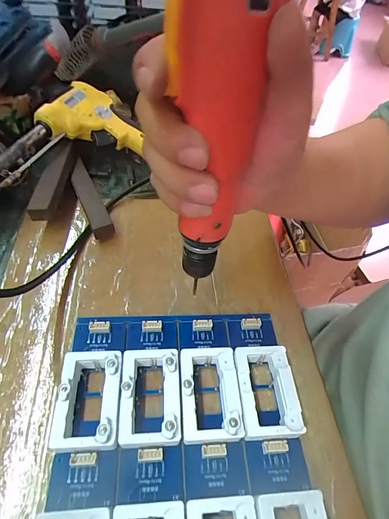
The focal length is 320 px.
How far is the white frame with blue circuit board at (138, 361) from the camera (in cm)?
23.6
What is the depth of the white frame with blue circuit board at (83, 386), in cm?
23.2
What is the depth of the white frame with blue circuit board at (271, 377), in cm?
24.6
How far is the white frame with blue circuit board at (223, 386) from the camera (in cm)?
24.1
